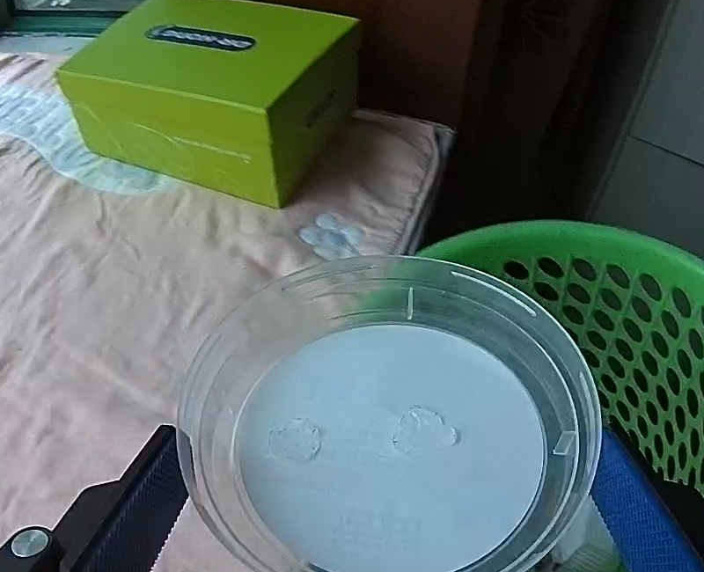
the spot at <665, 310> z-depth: 31.4 centimetres
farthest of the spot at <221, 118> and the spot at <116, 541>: The spot at <221, 118>
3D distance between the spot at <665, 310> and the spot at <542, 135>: 53.2 centimetres
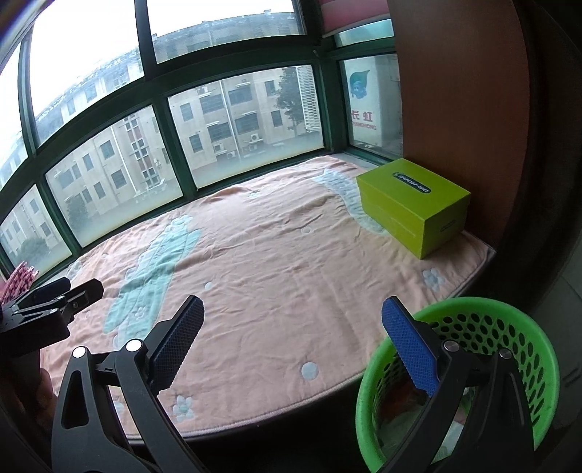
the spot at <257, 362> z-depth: 26.3 centimetres
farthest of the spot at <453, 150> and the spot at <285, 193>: The spot at <285, 193>
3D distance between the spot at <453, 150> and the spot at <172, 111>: 81.8 centimetres
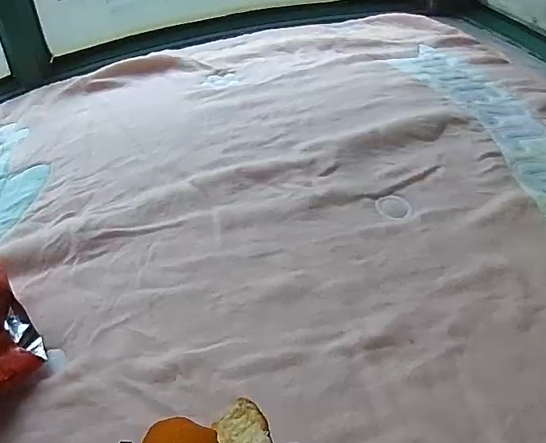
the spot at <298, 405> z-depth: 21.4 centimetres
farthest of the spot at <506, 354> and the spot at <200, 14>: The spot at <200, 14>
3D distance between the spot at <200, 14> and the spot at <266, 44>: 14.2 centimetres
